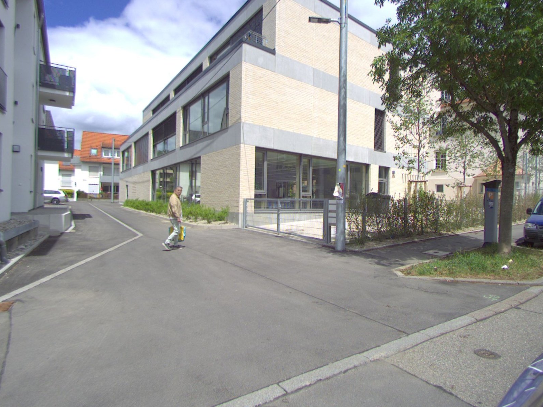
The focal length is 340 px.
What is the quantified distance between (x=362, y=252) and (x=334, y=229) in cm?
154

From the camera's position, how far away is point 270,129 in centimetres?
1589

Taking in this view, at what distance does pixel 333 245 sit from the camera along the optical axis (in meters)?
9.71

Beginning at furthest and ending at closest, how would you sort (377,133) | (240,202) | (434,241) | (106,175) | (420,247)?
(106,175) → (377,133) → (240,202) → (434,241) → (420,247)

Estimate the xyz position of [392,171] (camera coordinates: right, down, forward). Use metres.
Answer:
(8.21, -2.09, 22.90)

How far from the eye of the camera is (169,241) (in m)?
8.92

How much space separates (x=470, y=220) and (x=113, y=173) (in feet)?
176

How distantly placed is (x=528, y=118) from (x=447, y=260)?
408cm

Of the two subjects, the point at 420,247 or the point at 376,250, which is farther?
the point at 420,247

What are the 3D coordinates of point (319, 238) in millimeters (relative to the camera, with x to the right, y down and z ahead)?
(1496, 1056, 10634)

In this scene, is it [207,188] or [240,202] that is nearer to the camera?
[240,202]

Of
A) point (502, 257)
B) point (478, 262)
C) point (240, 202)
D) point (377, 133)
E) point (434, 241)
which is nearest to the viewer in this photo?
point (478, 262)

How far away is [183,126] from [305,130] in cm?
916

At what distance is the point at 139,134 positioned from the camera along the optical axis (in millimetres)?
33469

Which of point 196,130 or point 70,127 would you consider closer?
point 70,127

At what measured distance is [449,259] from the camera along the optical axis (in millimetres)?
7432

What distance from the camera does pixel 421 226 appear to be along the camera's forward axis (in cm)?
1140

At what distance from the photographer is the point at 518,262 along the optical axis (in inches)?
284

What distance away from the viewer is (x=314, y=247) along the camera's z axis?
31.1 ft

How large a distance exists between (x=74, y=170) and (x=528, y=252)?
2342 inches

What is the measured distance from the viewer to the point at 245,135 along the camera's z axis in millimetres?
14946

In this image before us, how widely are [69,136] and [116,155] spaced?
41.8m

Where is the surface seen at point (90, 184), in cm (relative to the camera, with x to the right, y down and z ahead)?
(-2873, -294, 5315)
